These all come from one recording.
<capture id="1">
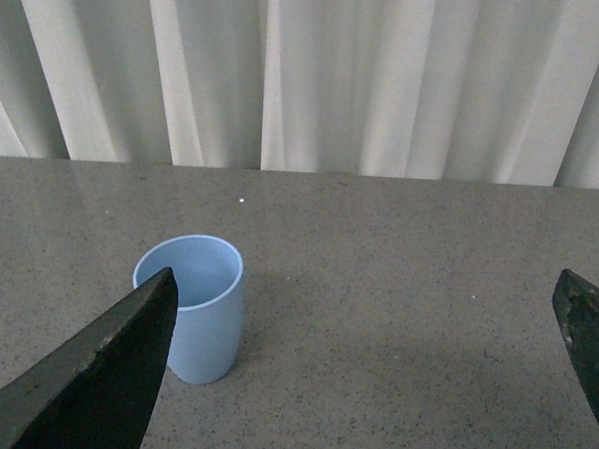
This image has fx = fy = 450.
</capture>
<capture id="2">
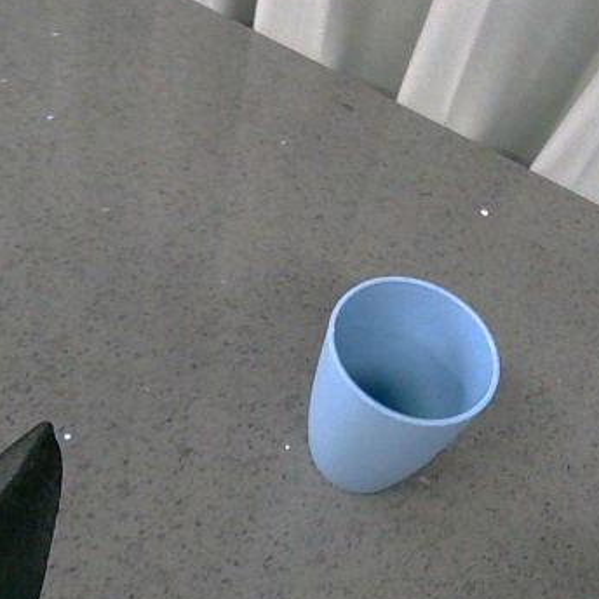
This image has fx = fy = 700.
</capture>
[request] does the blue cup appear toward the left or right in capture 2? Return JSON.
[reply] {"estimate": "right"}
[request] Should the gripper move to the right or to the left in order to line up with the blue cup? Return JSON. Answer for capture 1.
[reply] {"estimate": "left"}
